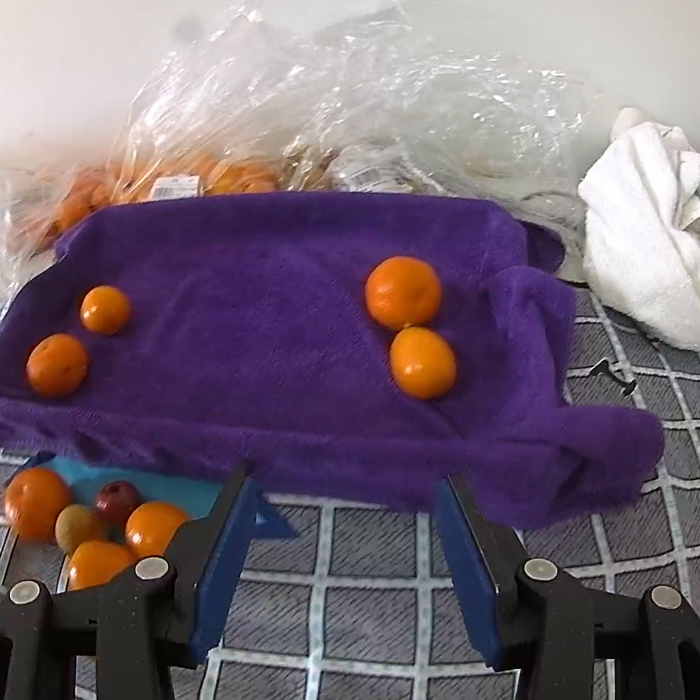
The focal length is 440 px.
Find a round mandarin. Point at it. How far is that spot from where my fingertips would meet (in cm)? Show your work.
Where the fingertips would meet: at (348, 494), depth ~ 12.9 cm
Round mandarin: at (402, 289), depth ~ 23.4 cm
Ahead = object depth - fingertip depth = 23.4 - 12.9 = 10.5 cm
Right of the fingertips ~ 3.0 cm
Down from the fingertips ~ -8.1 cm
Straight-line distance = sqrt(ahead**2 + right**2 + down**2) = sqrt(10.5**2 + 3.0**2 + (-8.1)**2) = 13.6 cm
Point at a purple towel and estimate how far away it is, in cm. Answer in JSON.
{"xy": [250, 351], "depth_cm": 25.2}
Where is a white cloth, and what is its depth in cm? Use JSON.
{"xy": [658, 260], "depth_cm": 21.8}
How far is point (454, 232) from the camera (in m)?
0.30
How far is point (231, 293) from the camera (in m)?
0.28
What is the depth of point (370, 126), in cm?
33.9
